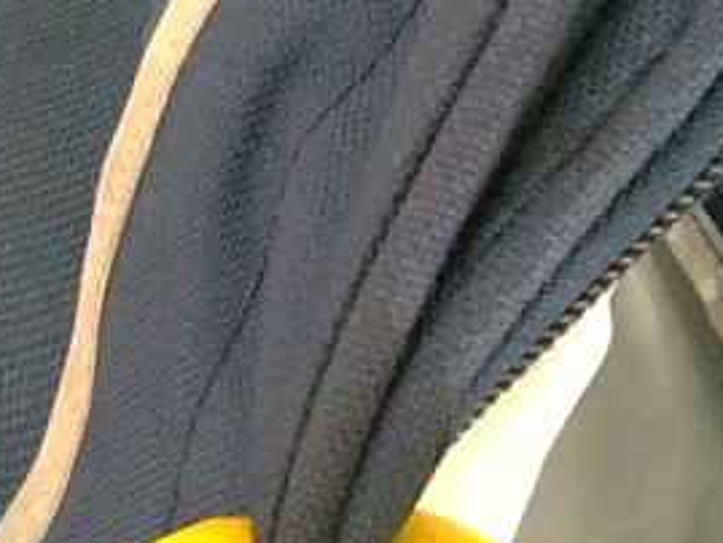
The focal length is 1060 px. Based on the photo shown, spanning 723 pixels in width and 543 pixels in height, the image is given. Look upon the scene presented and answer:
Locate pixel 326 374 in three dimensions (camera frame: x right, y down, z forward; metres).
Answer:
(-0.003, 0.008, 0.080)

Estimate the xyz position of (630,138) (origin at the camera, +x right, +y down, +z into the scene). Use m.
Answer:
(0.020, -0.010, 0.078)

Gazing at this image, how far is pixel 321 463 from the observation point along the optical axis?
0.258 feet

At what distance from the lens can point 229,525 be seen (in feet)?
0.292

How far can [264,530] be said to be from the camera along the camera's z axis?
8.2 cm

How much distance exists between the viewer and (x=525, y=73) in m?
0.078

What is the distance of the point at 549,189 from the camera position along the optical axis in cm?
8.0

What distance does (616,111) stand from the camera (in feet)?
0.261

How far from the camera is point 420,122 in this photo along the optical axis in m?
0.080

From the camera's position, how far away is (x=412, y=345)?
0.260 feet

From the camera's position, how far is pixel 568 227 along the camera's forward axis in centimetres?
7.8
